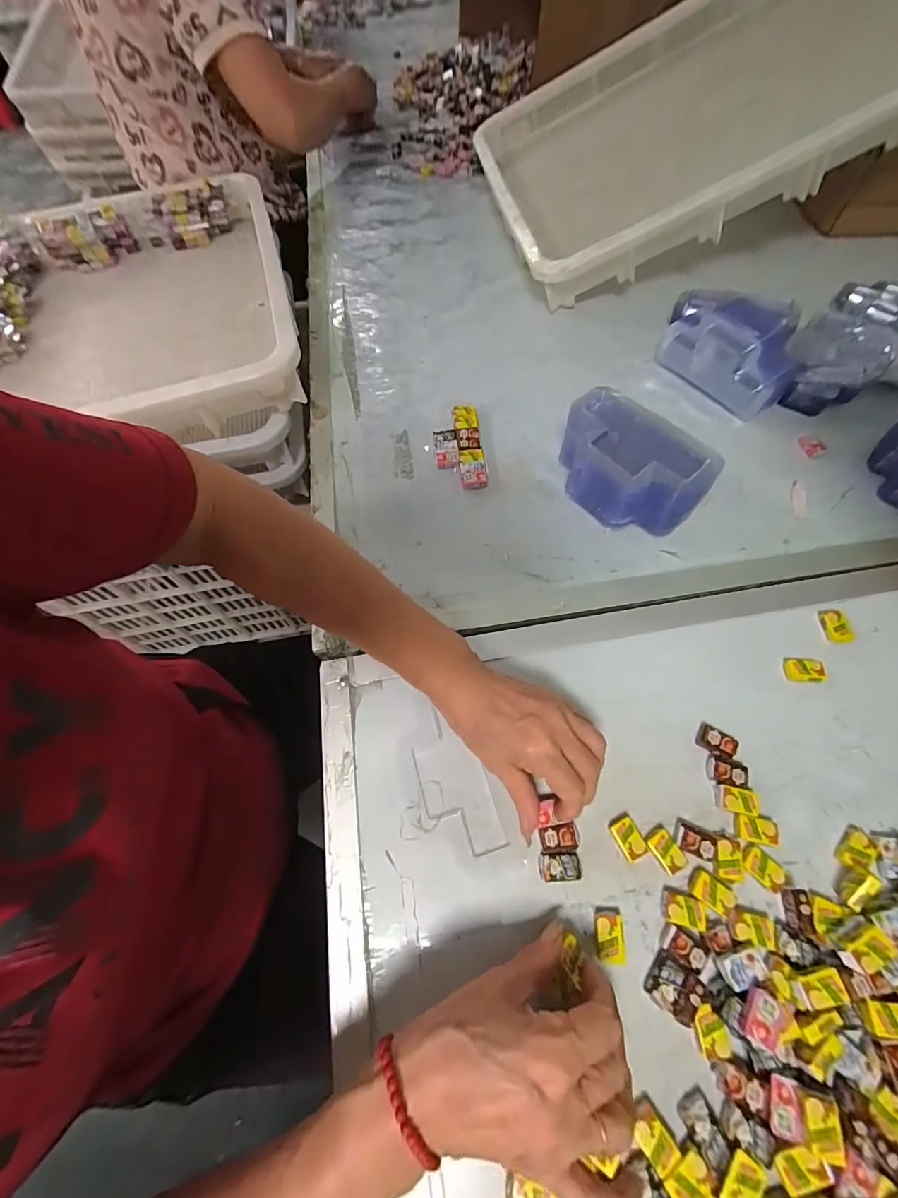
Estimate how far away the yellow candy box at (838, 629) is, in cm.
37.2
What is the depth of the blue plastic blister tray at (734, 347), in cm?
48.6
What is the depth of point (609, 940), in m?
0.280
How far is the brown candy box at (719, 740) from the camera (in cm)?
33.4
